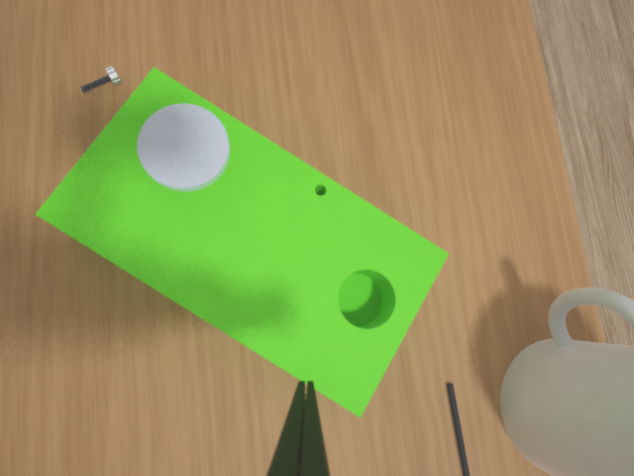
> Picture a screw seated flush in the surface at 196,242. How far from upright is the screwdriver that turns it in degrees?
approx. 0 deg
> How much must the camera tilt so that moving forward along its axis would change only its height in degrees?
approx. 12 deg
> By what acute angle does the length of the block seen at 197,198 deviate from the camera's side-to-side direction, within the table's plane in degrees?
approx. 32 deg
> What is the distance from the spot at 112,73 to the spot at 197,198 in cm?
approx. 12 cm
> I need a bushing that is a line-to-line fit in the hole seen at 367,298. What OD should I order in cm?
approx. 3 cm
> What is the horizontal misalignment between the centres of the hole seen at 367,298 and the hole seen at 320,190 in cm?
approx. 7 cm
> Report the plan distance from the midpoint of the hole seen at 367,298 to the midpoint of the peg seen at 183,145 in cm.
approx. 14 cm
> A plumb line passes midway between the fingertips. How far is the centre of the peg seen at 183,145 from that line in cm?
approx. 14 cm
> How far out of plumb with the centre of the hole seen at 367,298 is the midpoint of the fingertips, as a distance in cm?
approx. 6 cm
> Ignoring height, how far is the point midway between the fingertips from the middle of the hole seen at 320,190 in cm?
approx. 10 cm
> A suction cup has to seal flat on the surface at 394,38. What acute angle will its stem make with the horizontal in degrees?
approx. 90 deg
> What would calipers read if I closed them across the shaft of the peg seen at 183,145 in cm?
approx. 5 cm
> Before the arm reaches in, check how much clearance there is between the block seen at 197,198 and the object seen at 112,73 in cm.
approx. 3 cm
